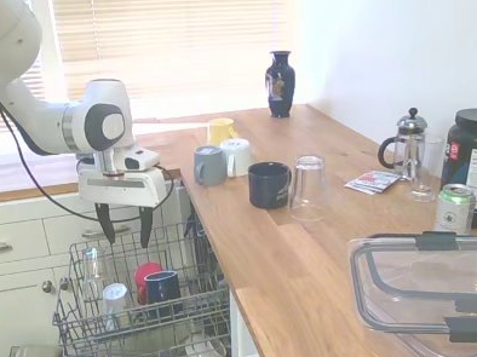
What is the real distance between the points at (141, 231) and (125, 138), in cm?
19.9
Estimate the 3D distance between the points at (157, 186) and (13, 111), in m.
0.297
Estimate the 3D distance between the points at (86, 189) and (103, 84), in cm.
24.0
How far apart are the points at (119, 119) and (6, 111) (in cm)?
19.4
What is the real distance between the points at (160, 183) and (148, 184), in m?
0.027
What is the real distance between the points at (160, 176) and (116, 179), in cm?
9.3
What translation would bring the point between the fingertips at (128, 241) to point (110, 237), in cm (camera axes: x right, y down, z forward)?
-4.1, -0.7, 0.8
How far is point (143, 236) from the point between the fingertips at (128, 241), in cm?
5.3
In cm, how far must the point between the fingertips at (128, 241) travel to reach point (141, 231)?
5.4
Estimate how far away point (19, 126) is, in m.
0.854
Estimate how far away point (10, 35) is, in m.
0.640
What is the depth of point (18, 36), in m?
0.650
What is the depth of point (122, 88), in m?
0.932
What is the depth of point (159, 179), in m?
0.953
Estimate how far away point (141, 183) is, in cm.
95.4
